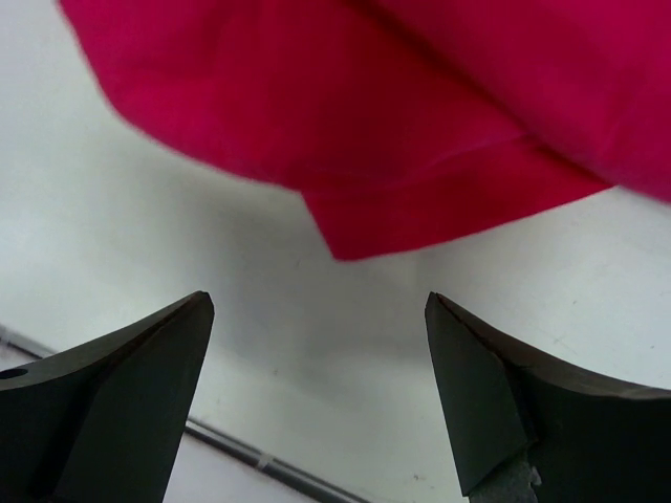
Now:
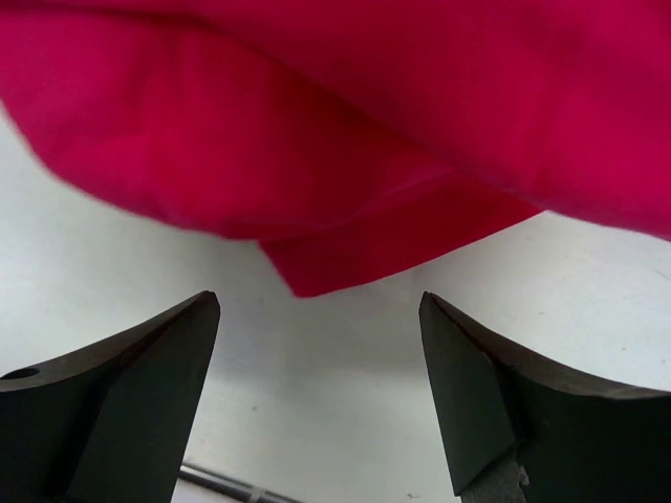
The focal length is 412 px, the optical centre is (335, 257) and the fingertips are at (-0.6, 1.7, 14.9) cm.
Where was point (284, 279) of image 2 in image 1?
[325, 240]
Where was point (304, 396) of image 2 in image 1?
[317, 377]
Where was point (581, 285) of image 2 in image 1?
[619, 276]
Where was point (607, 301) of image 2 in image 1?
[644, 295]
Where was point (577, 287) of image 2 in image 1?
[614, 278]
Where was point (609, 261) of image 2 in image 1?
[651, 254]
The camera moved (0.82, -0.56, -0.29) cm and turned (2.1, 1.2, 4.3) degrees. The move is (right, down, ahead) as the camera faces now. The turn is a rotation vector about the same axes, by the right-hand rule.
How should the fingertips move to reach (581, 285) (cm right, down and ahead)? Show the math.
Match in image 1: (619, 276)
Lens distortion: small
Without the rotation = (619, 276) rotated by (-2.1, -1.2, -4.3) degrees = (608, 270)
Shift in x = 608 - 581 = 27 px
Pixels from centre = 608 - 335 = 273 px
Depth = (focal length · move right - pixels from centre · move ahead) / shift = (412 · 0.82 - 273 · (-0.29)) / 27 = (337.84 - (-79.17)) / 27 = 417.01 / 27 = 15.4 cm
Right of the camera = (x - centre x) · depth / focal length = (581 - 335) · 15.4 / 412 = 9.2 cm
Down from the camera = (y - centre y) · depth / focal length = (285 - 257) · 15.4 / 412 = 1.0 cm
From the fingertips = (right, down, depth) - fingertips = (9.2, 1.0, 15.4) - (-0.6, 1.7, 14.9) = (9.8, -0.7, 0.5) cm
Between the fingers? no
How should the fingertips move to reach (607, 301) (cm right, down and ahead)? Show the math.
Match in image 1: (644, 295)
Lens distortion: small
Without the rotation = (644, 295) rotated by (-2.1, -1.2, -4.3) degrees = (634, 287)
Shift in x = 634 - 607 = 27 px
Pixels from centre = 634 - 335 = 299 px
Depth = (focal length · move right - pixels from centre · move ahead) / shift = (412 · 0.82 - 299 · (-0.29)) / 27 = (337.84 - (-86.71)) / 27 = 424.55 / 27 = 15.7 cm
Right of the camera = (x - centre x) · depth / focal length = (607 - 335) · 15.7 / 412 = 10.4 cm
Down from the camera = (y - centre y) · depth / focal length = (301 - 257) · 15.7 / 412 = 1.7 cm
From the fingertips = (right, down, depth) - fingertips = (10.4, 1.7, 15.7) - (-0.6, 1.7, 14.9) = (11.0, 0.0, 0.8) cm
Between the fingers? no
